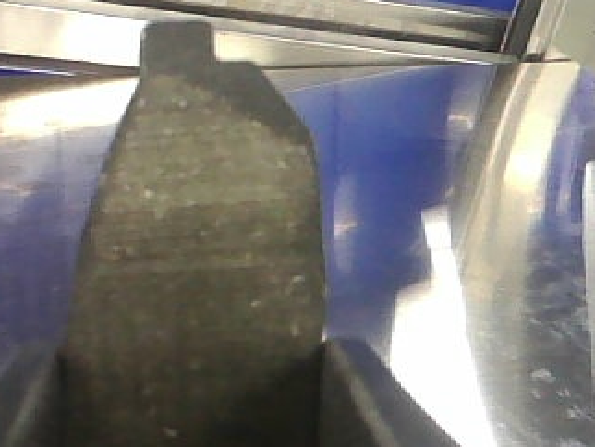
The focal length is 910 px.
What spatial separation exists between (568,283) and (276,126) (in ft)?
1.633

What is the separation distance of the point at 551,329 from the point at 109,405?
0.461 metres

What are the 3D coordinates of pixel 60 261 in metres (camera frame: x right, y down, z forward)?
(-0.132, 0.022, 0.503)

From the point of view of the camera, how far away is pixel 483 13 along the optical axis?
0.883 m

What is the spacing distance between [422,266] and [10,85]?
0.325 metres

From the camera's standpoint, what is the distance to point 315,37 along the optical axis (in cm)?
78.8

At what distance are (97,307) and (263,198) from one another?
0.025 m

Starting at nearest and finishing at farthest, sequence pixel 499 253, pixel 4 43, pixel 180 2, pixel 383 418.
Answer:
pixel 383 418 < pixel 499 253 < pixel 4 43 < pixel 180 2

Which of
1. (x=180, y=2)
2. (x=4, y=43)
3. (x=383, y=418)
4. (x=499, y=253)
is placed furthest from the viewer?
(x=180, y=2)

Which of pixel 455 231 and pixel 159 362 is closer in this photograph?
pixel 159 362

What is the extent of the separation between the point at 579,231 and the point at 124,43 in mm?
357

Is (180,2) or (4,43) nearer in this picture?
(4,43)

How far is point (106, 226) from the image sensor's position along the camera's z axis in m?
0.113

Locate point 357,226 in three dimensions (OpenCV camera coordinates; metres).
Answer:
(0.038, 0.002, 0.593)

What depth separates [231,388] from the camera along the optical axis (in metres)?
0.118

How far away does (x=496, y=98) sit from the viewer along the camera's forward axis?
79.6 cm

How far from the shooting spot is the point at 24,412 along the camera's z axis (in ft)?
0.313

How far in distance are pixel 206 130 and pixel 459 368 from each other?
1.325ft

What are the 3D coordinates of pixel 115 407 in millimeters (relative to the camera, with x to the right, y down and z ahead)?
(-23, 23, 116)

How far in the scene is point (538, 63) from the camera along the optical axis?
873 millimetres

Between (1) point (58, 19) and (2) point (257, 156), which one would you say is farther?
(1) point (58, 19)

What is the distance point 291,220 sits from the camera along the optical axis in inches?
4.65

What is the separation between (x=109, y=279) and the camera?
0.375 ft
